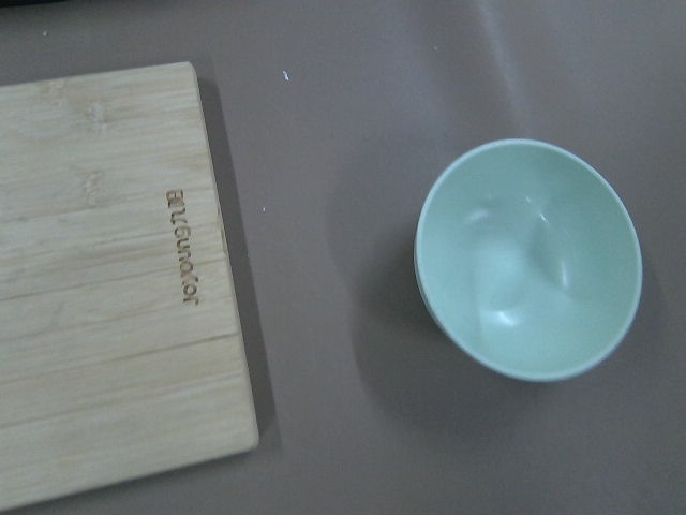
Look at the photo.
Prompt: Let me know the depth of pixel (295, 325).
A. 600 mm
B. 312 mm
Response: B. 312 mm

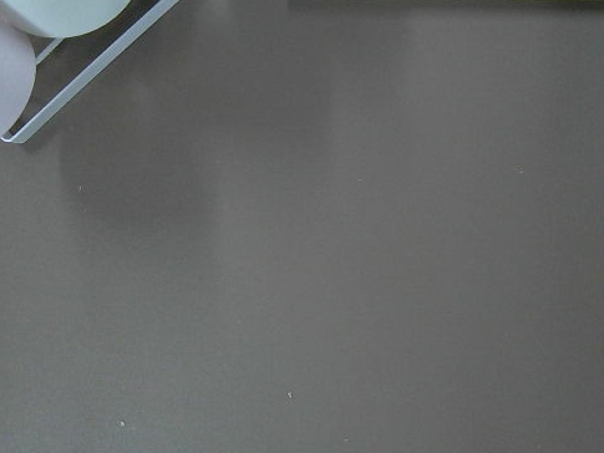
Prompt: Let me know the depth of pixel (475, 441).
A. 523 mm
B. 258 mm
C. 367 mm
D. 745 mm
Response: C. 367 mm

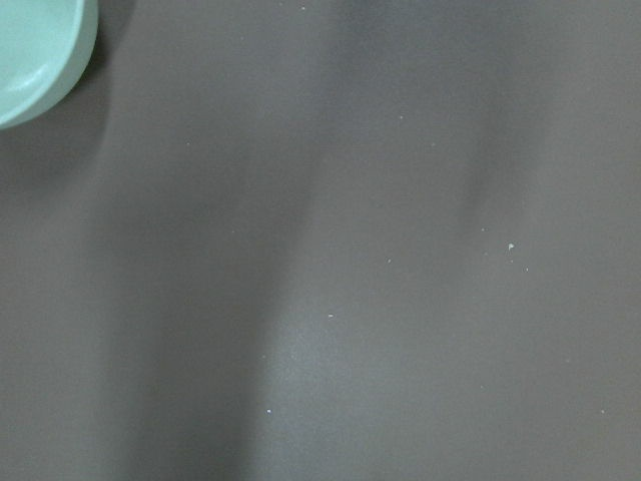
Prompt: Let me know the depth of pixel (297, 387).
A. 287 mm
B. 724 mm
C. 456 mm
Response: A. 287 mm

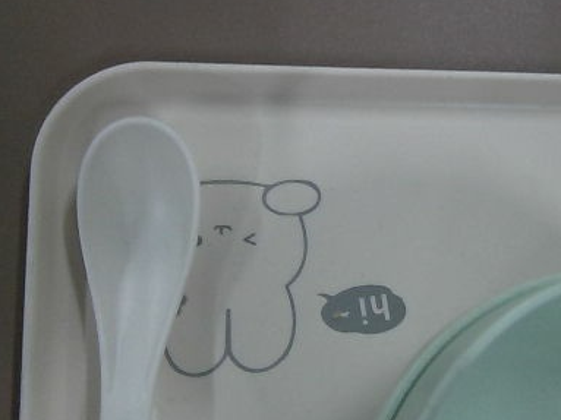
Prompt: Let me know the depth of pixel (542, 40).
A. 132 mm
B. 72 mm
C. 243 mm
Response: C. 243 mm

